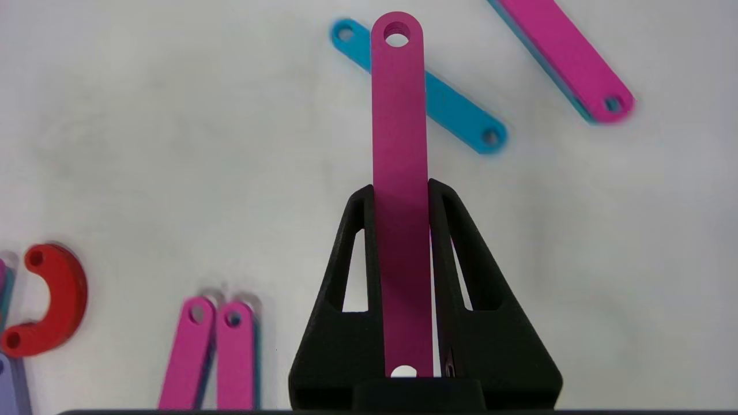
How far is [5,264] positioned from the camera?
233 mm

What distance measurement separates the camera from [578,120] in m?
0.20

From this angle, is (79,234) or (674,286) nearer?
(674,286)

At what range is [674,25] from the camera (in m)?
0.19

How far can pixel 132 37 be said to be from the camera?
0.790 ft

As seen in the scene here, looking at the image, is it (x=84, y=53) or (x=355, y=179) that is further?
(x=84, y=53)

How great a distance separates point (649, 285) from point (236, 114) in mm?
240

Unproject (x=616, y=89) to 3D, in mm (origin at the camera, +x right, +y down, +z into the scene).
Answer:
(119, -60, 181)

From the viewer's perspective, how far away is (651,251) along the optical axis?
183 millimetres

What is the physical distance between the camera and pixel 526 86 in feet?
0.66

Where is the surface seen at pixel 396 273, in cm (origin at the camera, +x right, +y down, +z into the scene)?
(0.8, 2.0, 12.4)

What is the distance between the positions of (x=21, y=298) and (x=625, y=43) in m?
0.38

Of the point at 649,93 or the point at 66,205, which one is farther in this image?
the point at 66,205

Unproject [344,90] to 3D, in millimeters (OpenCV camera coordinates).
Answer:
(-16, -70, 215)

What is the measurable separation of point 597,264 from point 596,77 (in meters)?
0.09

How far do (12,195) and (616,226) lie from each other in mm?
361

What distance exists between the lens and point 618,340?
18.2cm

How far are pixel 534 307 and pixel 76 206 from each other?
0.28m

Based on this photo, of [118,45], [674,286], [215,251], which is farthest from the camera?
[118,45]

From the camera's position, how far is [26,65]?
251 mm

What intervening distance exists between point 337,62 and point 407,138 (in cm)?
11.5

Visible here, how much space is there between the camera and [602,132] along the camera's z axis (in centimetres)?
19.2

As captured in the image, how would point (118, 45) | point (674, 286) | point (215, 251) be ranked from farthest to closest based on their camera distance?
point (118, 45) > point (215, 251) > point (674, 286)
